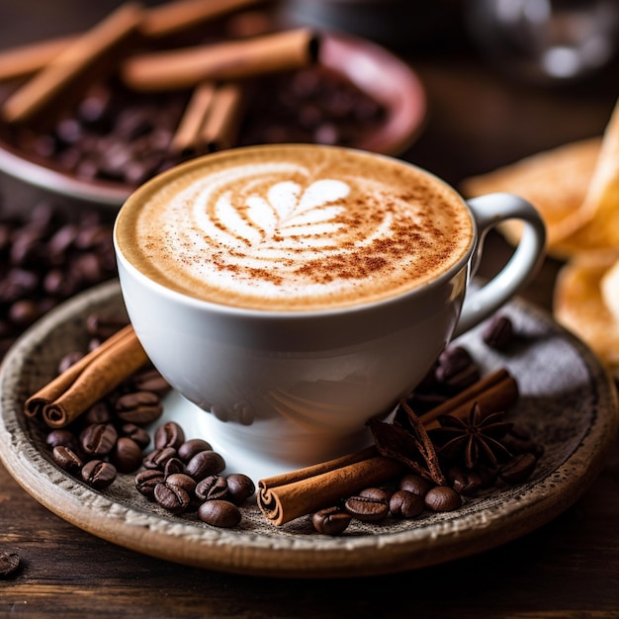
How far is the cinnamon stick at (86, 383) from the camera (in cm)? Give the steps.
Edges: (27, 416), (136, 335)
True size ≈ 4.1 cm
Apparent size = √((136 − 27)² + (416 − 335)²) = 136 px
Focal length ≈ 1500 px
Depth = focal length × true size ÷ apparent size = 1500 × 4.1 ÷ 136 = 45.2 cm
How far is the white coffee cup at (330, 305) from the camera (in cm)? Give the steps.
Edges: (113, 240), (547, 240)
True size ≈ 11.8 cm
Apparent size = 547 − 113 = 434 px
Depth = focal length × true size ÷ apparent size = 1500 × 11.8 ÷ 434 = 40.8 cm
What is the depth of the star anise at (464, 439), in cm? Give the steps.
Edges: (428, 430), (510, 430)
True size ≈ 2.4 cm
Apparent size = 510 − 428 = 82 px
Depth = focal length × true size ÷ apparent size = 1500 × 2.4 ÷ 82 = 43.9 cm
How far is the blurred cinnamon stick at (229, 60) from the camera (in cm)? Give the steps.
Edges: (121, 77), (311, 46)
True size ≈ 8.3 cm
Apparent size = √((311 − 121)² + (77 − 46)²) = 193 px
Depth = focal length × true size ÷ apparent size = 1500 × 8.3 ÷ 193 = 64.5 cm
